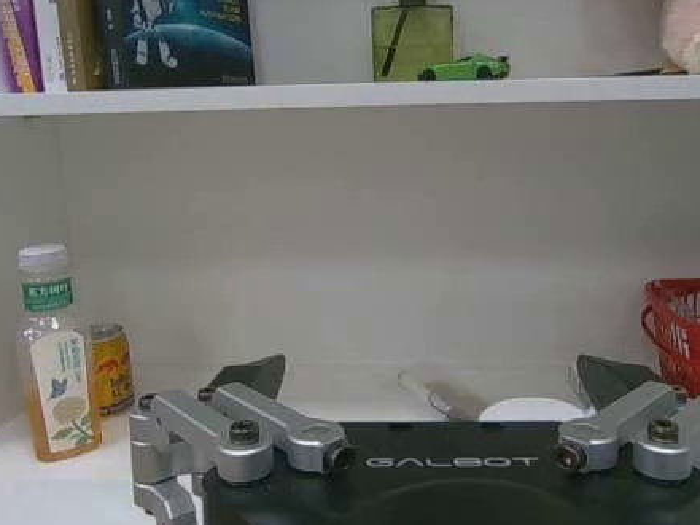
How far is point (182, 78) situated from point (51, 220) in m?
0.36

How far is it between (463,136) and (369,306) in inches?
9.44

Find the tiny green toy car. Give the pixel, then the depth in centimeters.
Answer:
[465,69], 48.6 centimeters

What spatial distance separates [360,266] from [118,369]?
0.29 meters

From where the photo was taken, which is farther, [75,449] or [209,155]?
[209,155]

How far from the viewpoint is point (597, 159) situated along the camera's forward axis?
27.87 inches

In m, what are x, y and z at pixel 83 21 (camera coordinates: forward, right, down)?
(0.559, -0.235, -0.214)

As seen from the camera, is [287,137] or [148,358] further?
[148,358]

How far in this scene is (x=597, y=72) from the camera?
516 mm

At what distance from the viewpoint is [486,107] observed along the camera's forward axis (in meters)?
0.71

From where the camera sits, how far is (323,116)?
29.20 inches

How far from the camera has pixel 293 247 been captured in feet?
2.58

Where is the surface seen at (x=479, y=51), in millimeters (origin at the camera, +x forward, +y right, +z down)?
(641, 137, -223)

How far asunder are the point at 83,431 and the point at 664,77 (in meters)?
0.61

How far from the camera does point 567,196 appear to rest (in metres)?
0.72

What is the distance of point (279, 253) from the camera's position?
0.79 metres

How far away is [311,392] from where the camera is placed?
75.2 cm

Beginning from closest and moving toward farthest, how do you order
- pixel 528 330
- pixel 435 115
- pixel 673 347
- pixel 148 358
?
pixel 673 347 → pixel 435 115 → pixel 528 330 → pixel 148 358
